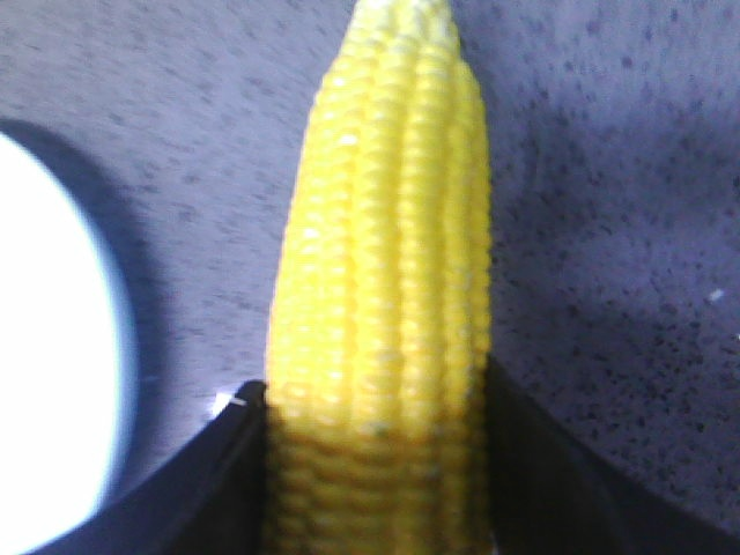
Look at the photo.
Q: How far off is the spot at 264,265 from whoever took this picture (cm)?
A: About 18.5 centimeters.
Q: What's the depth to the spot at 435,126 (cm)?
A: About 10.8 centimeters.
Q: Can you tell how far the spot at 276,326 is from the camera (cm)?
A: About 10.8 centimeters.
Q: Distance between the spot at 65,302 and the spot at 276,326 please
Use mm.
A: About 122 millimeters.
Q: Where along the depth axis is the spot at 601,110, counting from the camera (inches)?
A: About 6.4 inches.
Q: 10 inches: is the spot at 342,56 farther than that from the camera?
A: No.
